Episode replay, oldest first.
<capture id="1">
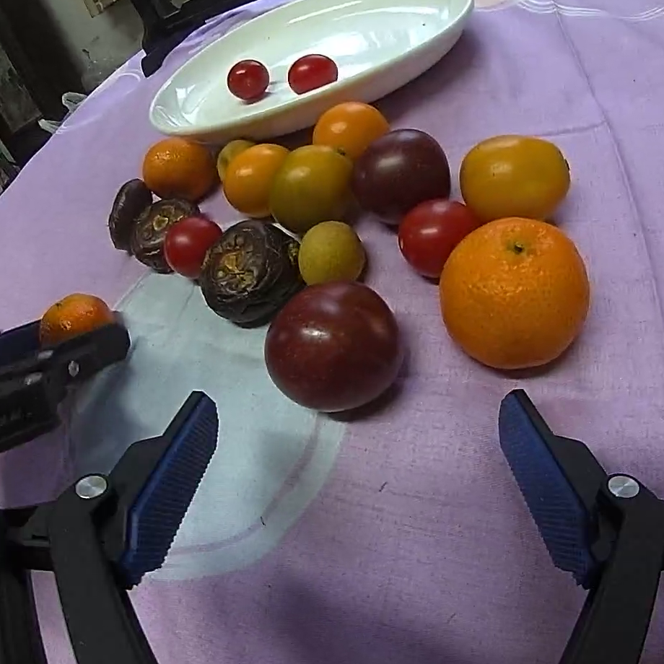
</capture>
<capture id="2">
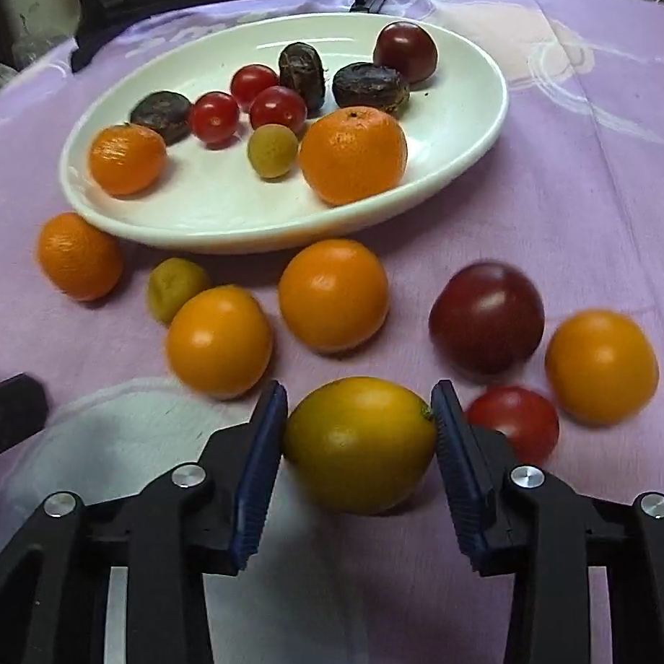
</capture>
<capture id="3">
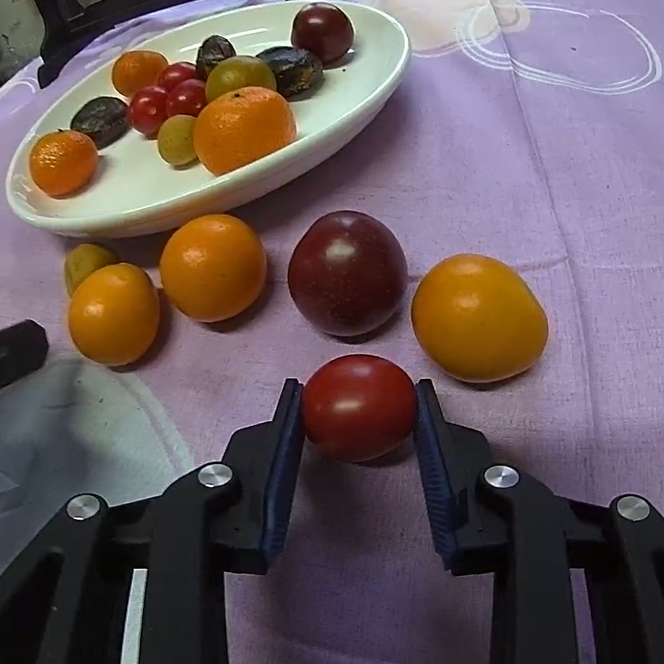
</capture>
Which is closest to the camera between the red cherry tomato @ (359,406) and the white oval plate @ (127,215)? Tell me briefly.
That would be the red cherry tomato.
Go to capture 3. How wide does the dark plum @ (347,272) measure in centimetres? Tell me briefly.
roughly 4cm
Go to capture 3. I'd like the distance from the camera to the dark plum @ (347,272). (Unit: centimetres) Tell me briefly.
Its depth is about 13cm.
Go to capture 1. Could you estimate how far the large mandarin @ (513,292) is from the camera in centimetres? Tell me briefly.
About 11cm.
